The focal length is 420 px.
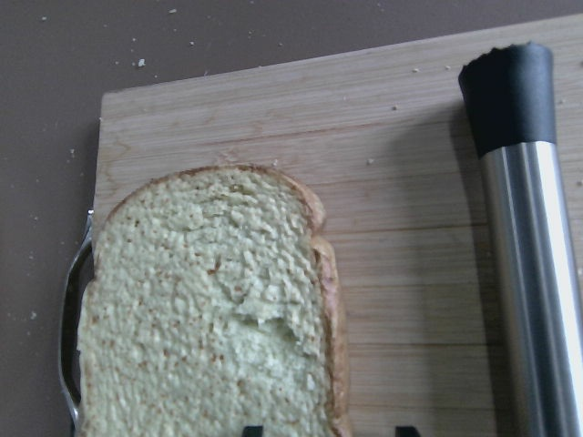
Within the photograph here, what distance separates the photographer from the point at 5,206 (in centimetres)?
25.2

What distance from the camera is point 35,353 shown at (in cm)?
22.5

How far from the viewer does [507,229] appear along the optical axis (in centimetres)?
14.4

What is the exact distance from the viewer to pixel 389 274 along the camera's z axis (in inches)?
6.74

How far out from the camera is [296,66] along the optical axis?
0.663ft

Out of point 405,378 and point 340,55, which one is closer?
point 405,378

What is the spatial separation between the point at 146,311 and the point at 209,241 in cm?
3.8

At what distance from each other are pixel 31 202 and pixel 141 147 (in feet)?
0.29

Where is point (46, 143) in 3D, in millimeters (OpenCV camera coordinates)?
(-149, -45, 254)

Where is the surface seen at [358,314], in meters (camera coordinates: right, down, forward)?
(0.027, 0.040, 0.171)

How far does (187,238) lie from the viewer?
0.574ft

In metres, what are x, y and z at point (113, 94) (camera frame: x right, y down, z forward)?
(-0.096, -0.066, 0.226)

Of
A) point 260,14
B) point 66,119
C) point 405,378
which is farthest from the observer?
point 66,119

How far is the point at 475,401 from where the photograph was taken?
154mm

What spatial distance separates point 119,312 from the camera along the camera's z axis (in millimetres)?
175

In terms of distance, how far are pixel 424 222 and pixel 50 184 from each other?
0.21m

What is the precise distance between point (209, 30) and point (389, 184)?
0.14 meters

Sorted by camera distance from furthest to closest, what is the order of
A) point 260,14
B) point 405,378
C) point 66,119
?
point 66,119, point 260,14, point 405,378

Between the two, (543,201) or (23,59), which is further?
(23,59)

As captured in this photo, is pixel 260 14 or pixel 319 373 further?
pixel 260 14

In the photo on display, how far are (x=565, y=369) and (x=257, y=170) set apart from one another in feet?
0.42

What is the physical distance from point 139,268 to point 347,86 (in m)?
0.12

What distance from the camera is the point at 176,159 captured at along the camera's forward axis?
20.8 centimetres
